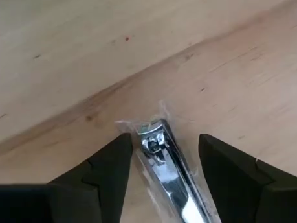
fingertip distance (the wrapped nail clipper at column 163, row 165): 1.0 cm
